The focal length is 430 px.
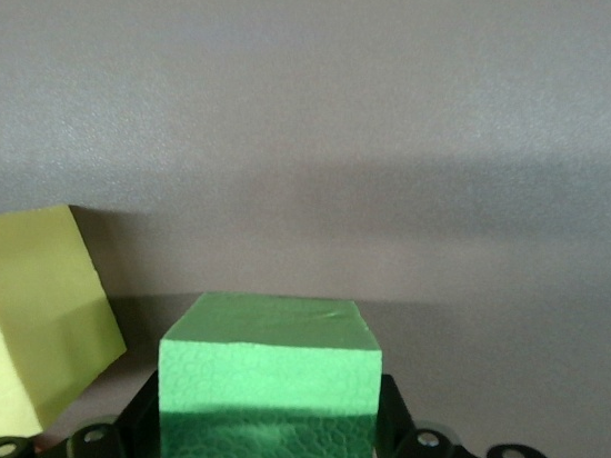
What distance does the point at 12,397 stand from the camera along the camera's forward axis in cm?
11.7

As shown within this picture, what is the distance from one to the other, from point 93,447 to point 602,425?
0.196 metres

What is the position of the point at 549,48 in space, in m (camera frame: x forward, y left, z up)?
(0.160, -0.090, 0.066)

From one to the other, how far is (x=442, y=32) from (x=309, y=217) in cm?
8.4

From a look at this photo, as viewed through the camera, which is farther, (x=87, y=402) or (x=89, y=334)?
(x=87, y=402)

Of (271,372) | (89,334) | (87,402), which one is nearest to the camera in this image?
(271,372)

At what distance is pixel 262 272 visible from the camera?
0.172 metres

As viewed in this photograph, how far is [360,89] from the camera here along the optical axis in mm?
162

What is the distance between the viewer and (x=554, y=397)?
0.179 meters

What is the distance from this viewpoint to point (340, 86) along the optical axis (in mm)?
162

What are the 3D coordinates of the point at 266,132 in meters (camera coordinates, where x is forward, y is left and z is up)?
(0.164, 0.015, 0.036)

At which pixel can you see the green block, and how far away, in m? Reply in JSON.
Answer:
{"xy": [269, 404], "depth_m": 0.117}

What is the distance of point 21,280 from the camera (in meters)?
0.130

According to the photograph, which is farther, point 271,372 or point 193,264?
point 193,264

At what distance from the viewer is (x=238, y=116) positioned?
16.4 cm

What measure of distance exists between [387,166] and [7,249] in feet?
0.430

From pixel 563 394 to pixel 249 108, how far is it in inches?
6.84

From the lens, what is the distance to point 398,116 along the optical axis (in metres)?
0.163
